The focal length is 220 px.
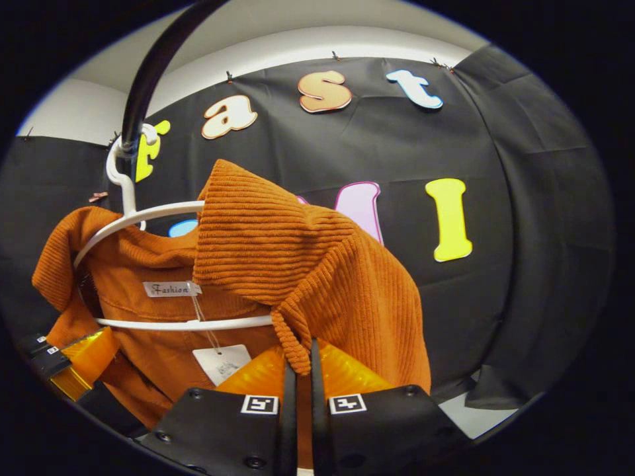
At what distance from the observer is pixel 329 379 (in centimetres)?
8.1

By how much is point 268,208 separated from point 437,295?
0.74m

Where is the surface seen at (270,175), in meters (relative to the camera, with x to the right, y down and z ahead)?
(-0.159, -0.245, 0.686)

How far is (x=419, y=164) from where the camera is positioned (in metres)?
0.62

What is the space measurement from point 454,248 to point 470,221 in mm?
127

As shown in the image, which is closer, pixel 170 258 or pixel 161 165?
pixel 170 258

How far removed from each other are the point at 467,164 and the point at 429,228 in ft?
1.09

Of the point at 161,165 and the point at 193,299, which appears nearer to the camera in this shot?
the point at 193,299

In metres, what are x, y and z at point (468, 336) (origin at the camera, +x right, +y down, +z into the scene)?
(0.671, 0.475, 0.645)

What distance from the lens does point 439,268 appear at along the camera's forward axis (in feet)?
2.06

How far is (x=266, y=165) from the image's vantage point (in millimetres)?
685

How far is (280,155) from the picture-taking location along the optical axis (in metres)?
0.68

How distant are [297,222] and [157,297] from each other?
14.0 centimetres

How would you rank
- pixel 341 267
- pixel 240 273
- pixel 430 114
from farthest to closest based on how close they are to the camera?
pixel 430 114 → pixel 341 267 → pixel 240 273

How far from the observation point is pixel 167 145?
67.7cm

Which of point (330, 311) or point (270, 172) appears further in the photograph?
point (270, 172)

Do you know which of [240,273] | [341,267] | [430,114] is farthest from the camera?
[430,114]

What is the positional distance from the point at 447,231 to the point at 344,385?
2.278 ft

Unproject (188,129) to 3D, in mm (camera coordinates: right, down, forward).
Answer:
(-545, -543, 678)

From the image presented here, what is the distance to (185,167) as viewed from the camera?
0.69m

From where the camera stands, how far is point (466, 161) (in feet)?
1.93

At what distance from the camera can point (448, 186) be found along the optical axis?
0.60 meters

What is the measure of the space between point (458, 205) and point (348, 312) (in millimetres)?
692
